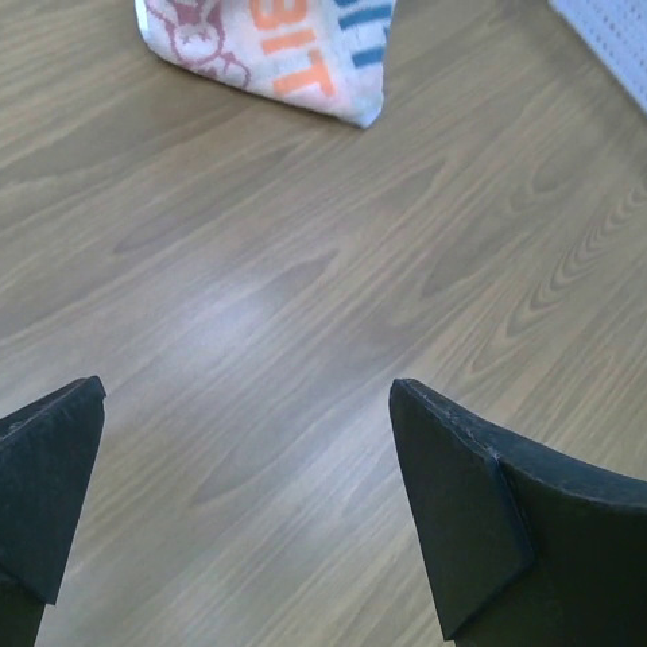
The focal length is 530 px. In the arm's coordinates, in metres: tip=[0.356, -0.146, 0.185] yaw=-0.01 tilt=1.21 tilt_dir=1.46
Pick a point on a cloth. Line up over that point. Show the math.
Cloth: at (309, 54)
Spot straight below the gripper: (175, 444)
Gap right in the image: about 0.073 m
Gap up in the image: about 0.264 m
Image right, in the arm's axes = (cos(yaw), sin(yaw)) = (cos(-0.01), sin(-0.01)) = (1.000, -0.010)
Image up, in the arm's axes = (-sin(yaw), cos(yaw)) = (0.010, 1.000)
Move = gap right * image right + gap up * image up = 0.073 * (1.000, -0.010) + 0.264 * (0.010, 1.000) = (0.076, 0.263) m
Goal = tip + move = (0.356, -0.146) + (0.076, 0.263) = (0.432, 0.117) m
Distance to move = sqrt(0.076^2 + 0.263^2) = 0.274 m
Lined up to begin with (within 0.02 m)? 0.274 >= 0.02, so no
